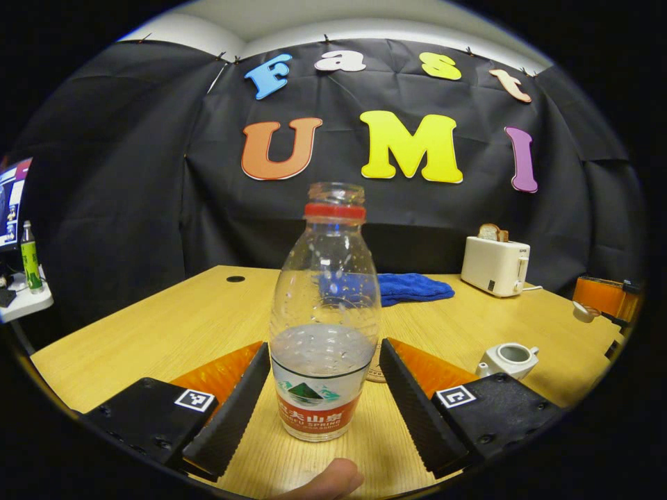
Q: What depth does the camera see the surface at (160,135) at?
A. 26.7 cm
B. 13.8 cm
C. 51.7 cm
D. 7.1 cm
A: C
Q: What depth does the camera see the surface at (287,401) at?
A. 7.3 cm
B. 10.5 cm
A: B
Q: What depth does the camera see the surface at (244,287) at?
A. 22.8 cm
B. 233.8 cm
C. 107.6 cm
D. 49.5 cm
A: D
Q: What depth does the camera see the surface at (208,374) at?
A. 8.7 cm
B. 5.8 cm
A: A
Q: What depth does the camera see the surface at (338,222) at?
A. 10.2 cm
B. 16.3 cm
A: A
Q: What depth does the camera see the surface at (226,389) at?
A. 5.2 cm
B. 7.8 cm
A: B
